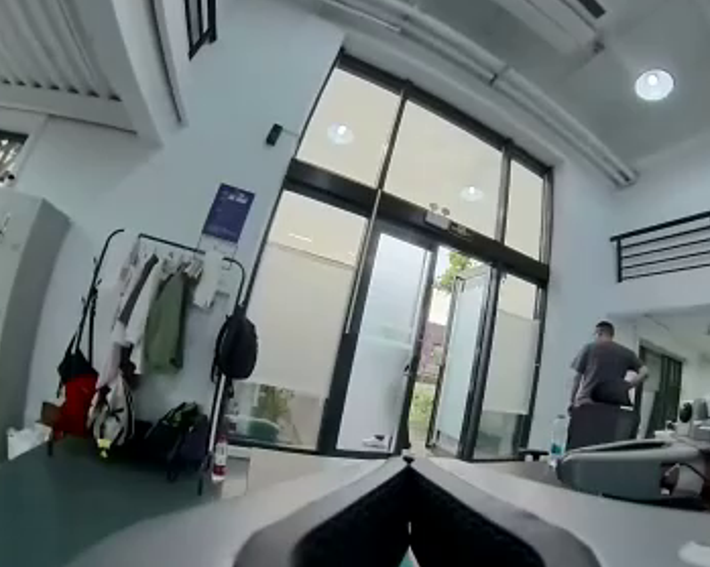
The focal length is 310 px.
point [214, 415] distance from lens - 192 centimetres.
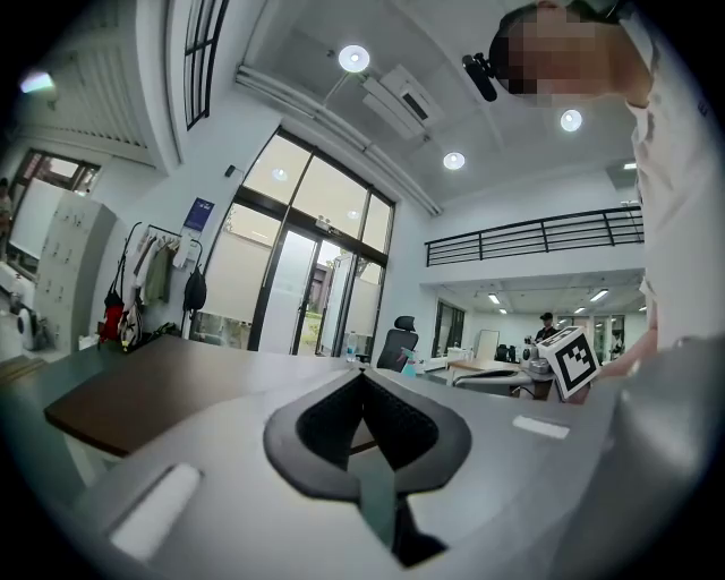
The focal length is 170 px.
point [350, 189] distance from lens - 368 centimetres.
